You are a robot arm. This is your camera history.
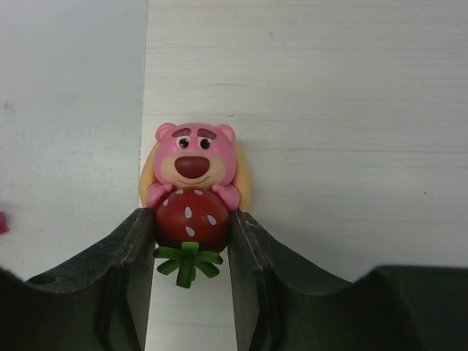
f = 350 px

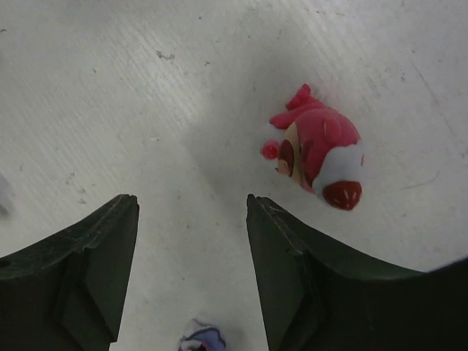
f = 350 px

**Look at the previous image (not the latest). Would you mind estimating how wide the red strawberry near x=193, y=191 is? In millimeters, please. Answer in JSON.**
{"answer_mm": 27}

